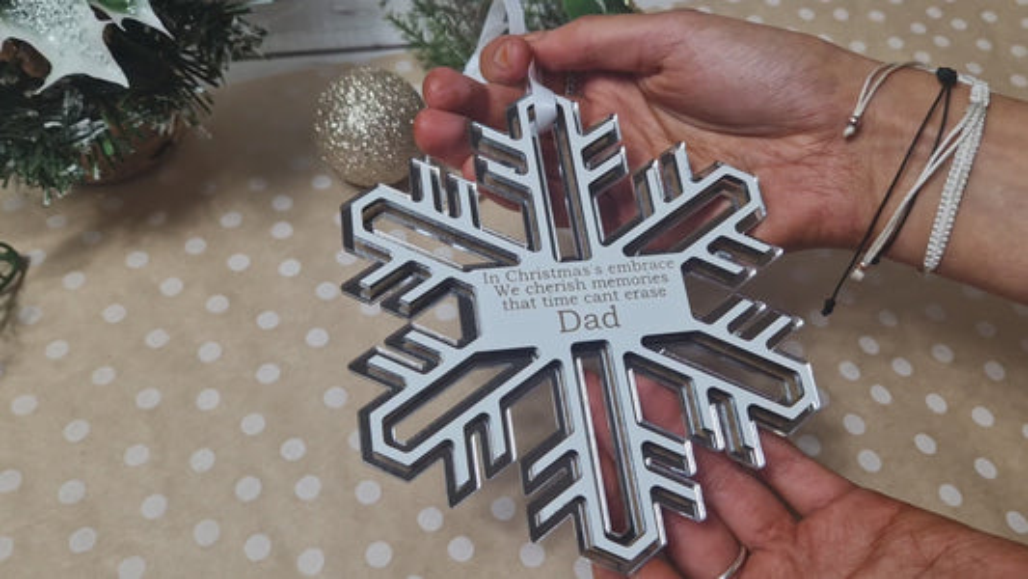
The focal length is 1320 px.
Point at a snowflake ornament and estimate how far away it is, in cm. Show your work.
Pixel: (573, 327)
Opposite edges: (342, 211), (789, 431)
Span in pixels = sqrt((789 - 342)**2 + (431 - 211)**2) = 498 px
Actual span ~ 15.6 cm
Distance = focal length * actual span / span in pixels = 1320 * 15.6 / 498 = 41.3 cm
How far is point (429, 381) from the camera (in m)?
0.401
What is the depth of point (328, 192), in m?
0.509
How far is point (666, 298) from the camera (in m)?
0.417
